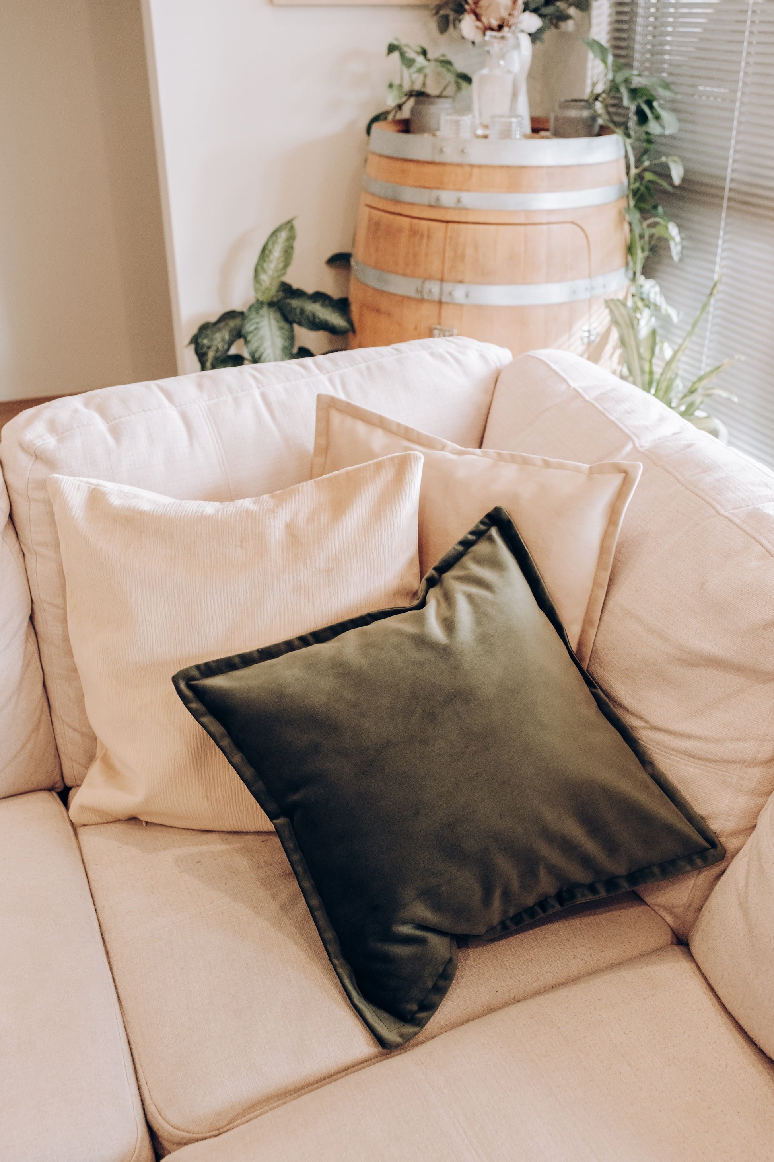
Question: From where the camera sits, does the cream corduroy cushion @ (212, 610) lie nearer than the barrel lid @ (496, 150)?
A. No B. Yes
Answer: B.

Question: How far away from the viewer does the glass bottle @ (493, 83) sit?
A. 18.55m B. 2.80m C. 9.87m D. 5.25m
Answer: B.

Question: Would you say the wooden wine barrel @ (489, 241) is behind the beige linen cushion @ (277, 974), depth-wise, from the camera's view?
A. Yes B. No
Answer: A.

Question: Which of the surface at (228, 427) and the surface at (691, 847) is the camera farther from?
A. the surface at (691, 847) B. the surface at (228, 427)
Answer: B.

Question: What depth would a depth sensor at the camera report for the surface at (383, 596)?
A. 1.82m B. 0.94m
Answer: A.

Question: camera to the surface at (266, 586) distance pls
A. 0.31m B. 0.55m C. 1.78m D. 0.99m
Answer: C.

